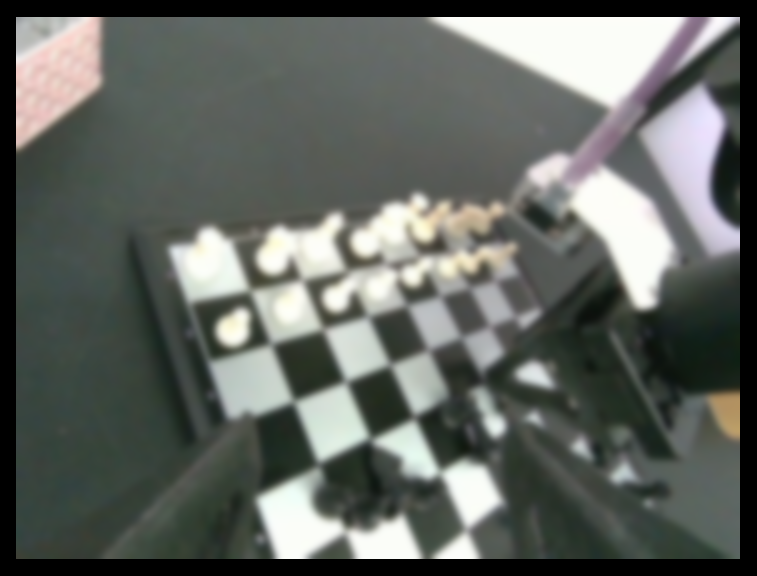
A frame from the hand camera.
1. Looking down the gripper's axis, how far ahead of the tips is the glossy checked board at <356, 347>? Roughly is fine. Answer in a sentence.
The approach depth from the fingertips to the glossy checked board at <356, 347> is about 14 centimeters.
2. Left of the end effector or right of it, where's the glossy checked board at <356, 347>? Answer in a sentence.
From the hand's current position, the glossy checked board at <356, 347> is to the left.
